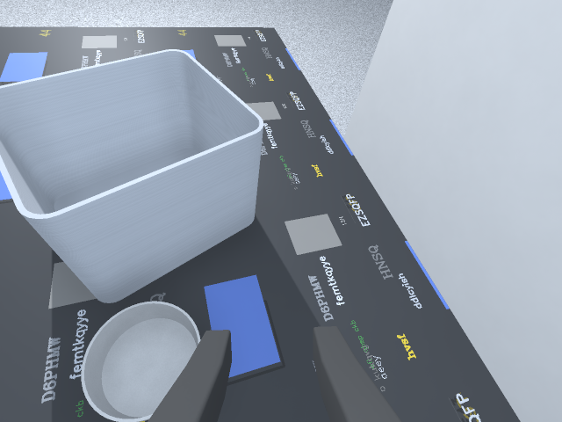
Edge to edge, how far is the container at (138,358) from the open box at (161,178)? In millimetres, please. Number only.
25
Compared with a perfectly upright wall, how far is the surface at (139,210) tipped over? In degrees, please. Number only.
0
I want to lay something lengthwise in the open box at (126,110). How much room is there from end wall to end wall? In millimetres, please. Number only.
155
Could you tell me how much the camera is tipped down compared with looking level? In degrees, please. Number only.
52
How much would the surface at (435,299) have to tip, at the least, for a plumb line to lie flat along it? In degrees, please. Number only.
90
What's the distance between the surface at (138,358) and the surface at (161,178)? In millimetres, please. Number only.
134
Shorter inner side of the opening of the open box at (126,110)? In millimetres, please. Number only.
130
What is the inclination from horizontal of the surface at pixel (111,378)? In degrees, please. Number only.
0
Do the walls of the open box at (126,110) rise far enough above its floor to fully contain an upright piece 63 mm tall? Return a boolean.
True
